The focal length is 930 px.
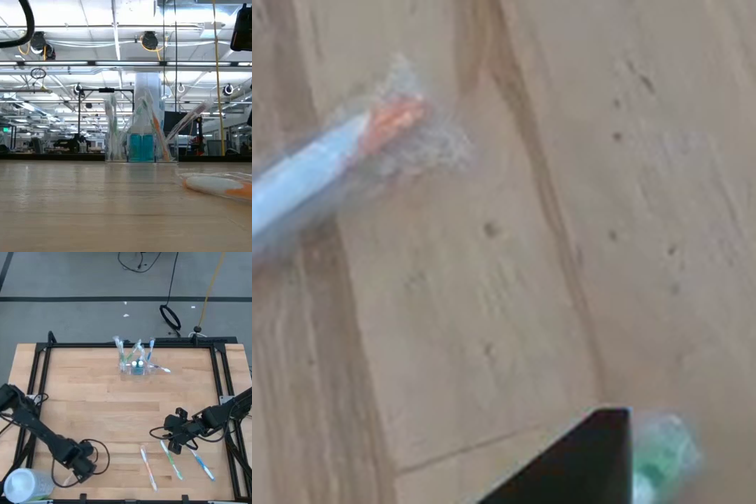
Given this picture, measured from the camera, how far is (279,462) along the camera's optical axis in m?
0.20

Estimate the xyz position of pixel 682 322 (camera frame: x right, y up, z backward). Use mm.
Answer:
(35, -14, -178)

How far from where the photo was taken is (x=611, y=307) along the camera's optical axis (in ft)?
0.60

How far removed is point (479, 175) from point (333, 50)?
0.160 ft

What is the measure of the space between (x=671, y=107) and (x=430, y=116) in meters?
0.05

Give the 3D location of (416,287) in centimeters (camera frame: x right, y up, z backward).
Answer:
(-1.7, -0.8, -19.8)

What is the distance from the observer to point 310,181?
21.2cm

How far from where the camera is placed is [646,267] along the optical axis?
7.21 inches

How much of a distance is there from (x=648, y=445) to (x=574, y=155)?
62mm

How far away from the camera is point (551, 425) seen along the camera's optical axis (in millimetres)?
180

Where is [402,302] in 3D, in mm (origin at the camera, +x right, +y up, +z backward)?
(-20, -11, -198)

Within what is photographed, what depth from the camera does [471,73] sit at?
0.683 ft

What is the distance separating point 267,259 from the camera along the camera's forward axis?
0.21 metres

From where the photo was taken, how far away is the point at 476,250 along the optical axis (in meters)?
0.20

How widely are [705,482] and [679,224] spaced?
51 millimetres

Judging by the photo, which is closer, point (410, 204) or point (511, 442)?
point (511, 442)

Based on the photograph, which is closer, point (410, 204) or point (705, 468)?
point (705, 468)

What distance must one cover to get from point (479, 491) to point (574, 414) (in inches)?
0.93

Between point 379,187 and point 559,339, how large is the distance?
0.05 meters

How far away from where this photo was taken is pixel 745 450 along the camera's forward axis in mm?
167
